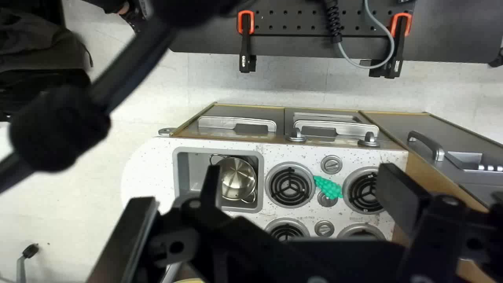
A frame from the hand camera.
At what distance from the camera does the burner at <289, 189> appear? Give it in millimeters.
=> 775 mm
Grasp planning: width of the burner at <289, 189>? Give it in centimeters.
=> 12 cm
